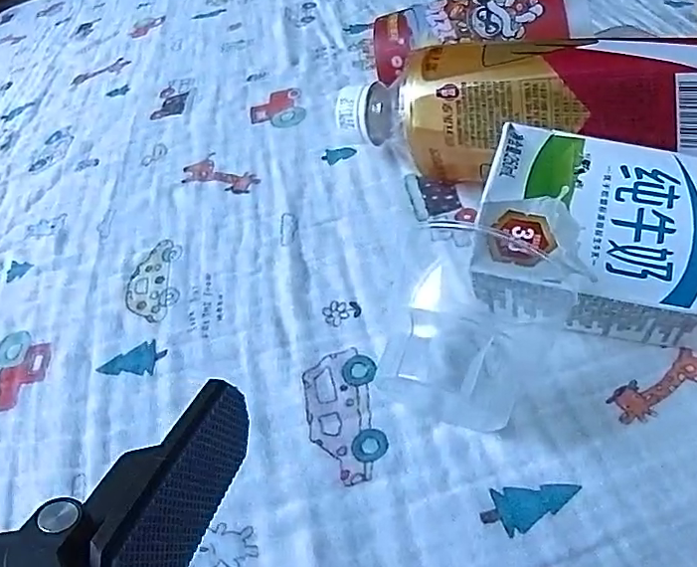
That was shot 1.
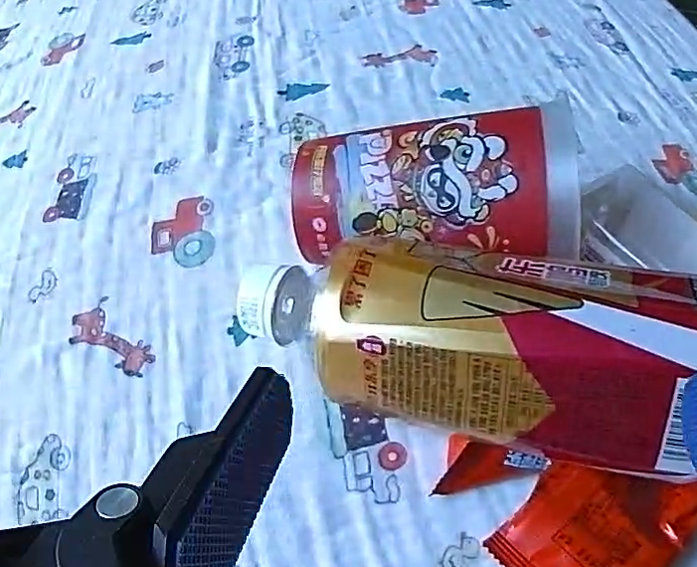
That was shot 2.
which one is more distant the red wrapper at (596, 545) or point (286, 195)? point (286, 195)
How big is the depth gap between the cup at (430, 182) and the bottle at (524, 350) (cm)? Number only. 5.5
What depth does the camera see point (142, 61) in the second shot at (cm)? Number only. 40.8
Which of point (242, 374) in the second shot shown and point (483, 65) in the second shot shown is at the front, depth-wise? point (242, 374) in the second shot shown
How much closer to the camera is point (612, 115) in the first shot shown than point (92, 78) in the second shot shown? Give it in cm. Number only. 17.4
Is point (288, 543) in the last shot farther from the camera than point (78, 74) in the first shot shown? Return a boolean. False
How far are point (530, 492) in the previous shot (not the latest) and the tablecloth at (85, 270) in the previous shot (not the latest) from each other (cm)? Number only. 22.7
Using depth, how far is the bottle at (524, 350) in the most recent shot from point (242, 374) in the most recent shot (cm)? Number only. 12.9
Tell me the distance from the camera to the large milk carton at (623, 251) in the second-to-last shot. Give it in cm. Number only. 19.6
